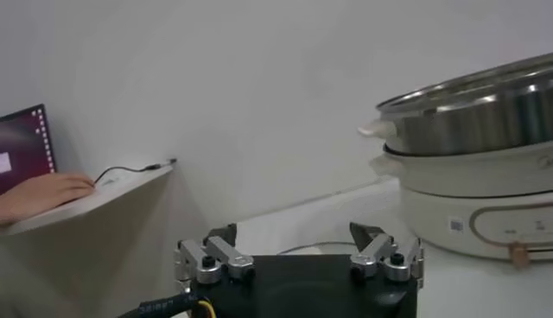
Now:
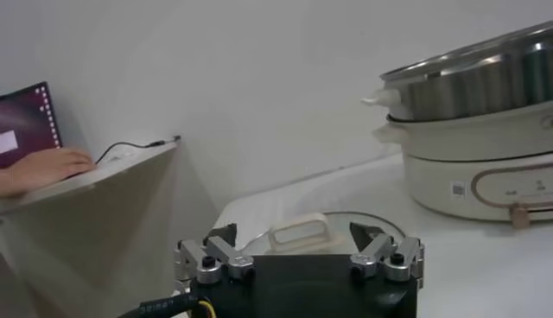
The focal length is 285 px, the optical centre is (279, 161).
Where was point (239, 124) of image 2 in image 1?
[236, 147]
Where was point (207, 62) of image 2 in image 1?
[205, 86]
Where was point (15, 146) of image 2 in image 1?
[9, 168]
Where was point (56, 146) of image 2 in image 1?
[50, 169]
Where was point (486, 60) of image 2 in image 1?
[482, 100]
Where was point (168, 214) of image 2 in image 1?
[163, 238]
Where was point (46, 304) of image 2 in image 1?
out of view
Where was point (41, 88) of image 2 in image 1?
[37, 111]
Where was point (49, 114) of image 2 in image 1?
[45, 136]
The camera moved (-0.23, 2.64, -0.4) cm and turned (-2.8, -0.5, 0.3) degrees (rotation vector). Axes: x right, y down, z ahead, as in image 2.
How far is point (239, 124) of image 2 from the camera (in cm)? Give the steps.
In image 1: (236, 147)
Lens distortion: small
Without the rotation = (236, 147) rotated by (2.8, 0.5, -0.3) degrees = (238, 133)
Parallax in y = 133 - 124 = 9 px, too small to triangulate
Estimated depth ≈ 77.6 cm
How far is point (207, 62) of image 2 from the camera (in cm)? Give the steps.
In image 1: (205, 86)
Lens distortion: small
Without the rotation = (205, 86) rotated by (2.8, 0.5, -0.3) degrees = (206, 71)
Parallax in y = 71 - 62 = 9 px, too small to triangulate
Estimated depth ≈ 74.4 cm
